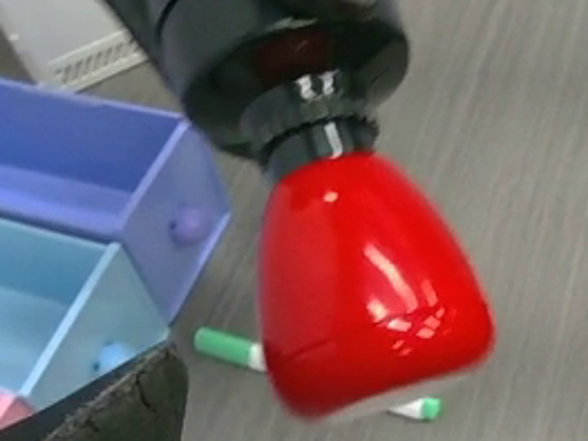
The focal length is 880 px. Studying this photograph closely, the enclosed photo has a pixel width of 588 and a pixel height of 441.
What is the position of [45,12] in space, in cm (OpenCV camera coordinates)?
(-13.2, -11.3, 51.8)

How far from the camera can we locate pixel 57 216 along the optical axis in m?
0.506

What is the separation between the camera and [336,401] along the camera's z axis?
0.401 feet

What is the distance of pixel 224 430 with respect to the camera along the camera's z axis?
16.30 inches

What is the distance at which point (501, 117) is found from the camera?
0.495m

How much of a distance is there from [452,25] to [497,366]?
237 mm

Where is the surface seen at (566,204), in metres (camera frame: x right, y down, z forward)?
(0.145, -0.009, 0.452)

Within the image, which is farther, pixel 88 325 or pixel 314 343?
pixel 88 325

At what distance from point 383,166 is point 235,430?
0.987ft

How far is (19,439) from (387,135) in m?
0.408

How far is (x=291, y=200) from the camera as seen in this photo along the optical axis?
0.132m

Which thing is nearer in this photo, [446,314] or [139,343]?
[446,314]

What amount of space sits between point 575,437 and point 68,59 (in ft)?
1.177

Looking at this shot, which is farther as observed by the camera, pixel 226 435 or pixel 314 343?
pixel 226 435

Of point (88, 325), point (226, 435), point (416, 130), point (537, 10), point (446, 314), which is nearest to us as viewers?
point (446, 314)

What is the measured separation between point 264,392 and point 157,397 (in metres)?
0.286

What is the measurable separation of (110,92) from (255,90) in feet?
1.427

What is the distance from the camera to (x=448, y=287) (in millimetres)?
122

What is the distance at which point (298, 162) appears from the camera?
0.136m

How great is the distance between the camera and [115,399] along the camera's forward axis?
0.413ft

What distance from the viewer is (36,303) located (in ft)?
1.552

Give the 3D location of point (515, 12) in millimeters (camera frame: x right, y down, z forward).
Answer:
(139, -131, 544)

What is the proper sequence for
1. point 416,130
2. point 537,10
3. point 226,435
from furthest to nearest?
point 537,10 > point 416,130 > point 226,435
